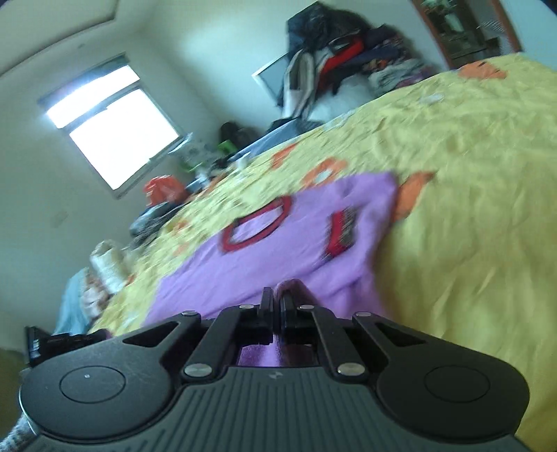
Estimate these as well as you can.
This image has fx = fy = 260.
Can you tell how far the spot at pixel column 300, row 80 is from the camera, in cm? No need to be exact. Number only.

167

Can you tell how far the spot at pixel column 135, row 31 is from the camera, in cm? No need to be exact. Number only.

228

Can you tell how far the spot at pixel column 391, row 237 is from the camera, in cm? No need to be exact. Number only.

23

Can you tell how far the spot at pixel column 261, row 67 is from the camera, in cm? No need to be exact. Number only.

233

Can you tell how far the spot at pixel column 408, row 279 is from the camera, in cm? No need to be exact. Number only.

18

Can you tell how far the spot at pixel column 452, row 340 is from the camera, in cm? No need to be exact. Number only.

12

